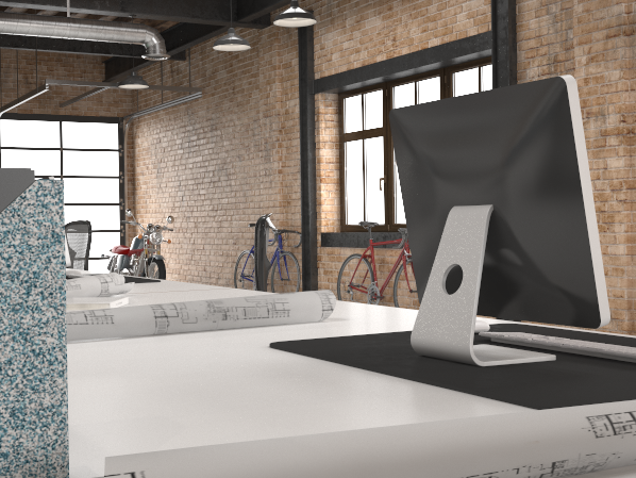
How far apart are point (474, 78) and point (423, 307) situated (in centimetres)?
773

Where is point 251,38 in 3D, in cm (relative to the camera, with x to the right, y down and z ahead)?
(-89, -268, 1257)

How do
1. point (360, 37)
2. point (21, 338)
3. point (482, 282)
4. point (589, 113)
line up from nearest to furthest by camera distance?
point (21, 338) → point (482, 282) → point (589, 113) → point (360, 37)

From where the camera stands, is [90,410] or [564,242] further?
[564,242]

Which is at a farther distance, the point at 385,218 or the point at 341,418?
the point at 385,218

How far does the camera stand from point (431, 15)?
30.5 ft

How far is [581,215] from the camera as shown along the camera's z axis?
5.11 ft

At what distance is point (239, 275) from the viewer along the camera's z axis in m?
13.0

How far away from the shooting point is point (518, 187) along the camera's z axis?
1638 mm

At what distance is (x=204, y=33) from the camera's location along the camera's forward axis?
1271 cm

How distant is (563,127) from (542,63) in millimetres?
6787

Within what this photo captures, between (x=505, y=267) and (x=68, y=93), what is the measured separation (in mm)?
15267

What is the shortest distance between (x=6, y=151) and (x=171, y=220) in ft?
12.7

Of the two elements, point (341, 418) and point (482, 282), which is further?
point (482, 282)

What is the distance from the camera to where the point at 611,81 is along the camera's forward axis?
24.2ft

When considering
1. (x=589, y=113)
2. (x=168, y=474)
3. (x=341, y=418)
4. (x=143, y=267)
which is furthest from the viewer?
(x=143, y=267)

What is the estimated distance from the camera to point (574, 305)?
1602 mm

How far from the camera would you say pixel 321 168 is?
1114 centimetres

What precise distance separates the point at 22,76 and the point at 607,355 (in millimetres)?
15218

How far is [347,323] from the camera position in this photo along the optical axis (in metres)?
2.43

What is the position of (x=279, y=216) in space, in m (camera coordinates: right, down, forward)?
(-0.50, -0.28, 11.92)

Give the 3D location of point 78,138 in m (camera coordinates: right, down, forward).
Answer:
(-4.17, -1.74, 16.13)

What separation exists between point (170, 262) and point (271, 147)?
394 centimetres
